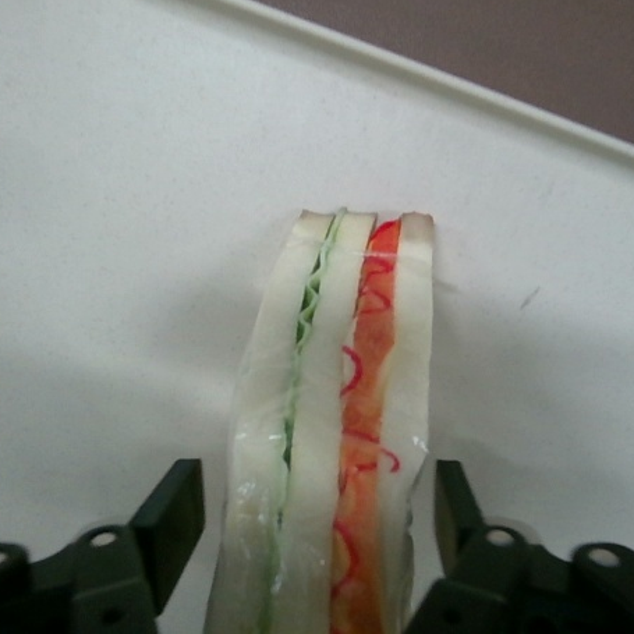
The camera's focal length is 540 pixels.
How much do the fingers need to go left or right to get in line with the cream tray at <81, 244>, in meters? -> Something like 0.085 m left.
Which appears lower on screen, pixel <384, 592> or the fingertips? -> In the image, pixel <384, 592> appears lower than the fingertips.
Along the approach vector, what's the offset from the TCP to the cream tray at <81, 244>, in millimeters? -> 36 mm ahead.
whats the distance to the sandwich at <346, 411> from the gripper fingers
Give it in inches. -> 1.3 in away.
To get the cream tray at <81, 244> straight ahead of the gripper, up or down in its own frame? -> The gripper should go up.
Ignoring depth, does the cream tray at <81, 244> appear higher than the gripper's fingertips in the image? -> Yes.
